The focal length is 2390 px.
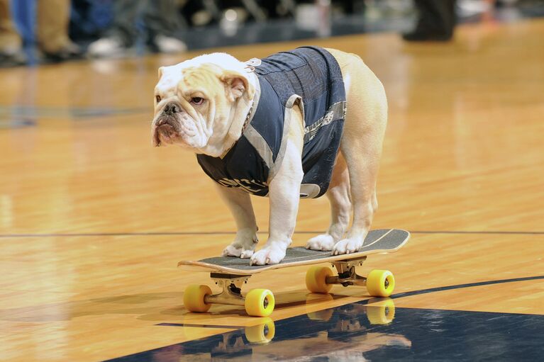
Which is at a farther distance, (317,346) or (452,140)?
(452,140)

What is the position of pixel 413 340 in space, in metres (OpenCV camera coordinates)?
(0.40, 0.46, 6.80)

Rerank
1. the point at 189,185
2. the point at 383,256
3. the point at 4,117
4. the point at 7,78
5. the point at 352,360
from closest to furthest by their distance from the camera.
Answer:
the point at 352,360 → the point at 383,256 → the point at 189,185 → the point at 4,117 → the point at 7,78

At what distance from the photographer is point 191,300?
7.80 metres

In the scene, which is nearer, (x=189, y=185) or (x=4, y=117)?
(x=189, y=185)

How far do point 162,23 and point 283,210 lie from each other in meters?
22.4

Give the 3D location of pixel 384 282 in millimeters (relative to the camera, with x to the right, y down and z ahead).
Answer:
(378, 340, 7988)

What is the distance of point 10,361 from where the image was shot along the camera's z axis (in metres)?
6.72

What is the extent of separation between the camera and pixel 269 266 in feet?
25.1

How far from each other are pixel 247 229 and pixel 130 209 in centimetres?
377

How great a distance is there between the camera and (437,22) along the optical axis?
3047 centimetres

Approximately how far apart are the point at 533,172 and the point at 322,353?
697cm

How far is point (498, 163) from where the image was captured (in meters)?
14.2

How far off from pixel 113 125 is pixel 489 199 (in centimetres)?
741

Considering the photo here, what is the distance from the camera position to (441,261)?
30.0 feet

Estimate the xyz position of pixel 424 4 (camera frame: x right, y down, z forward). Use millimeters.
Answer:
(1892, -2191, 29604)

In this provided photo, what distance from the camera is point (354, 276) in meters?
8.28

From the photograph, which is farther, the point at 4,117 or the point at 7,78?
the point at 7,78

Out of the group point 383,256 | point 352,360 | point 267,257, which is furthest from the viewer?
point 383,256

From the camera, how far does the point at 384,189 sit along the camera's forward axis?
1266 centimetres

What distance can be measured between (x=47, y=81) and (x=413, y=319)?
1816 centimetres

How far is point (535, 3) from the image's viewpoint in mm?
46694

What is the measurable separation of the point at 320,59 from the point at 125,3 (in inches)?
812
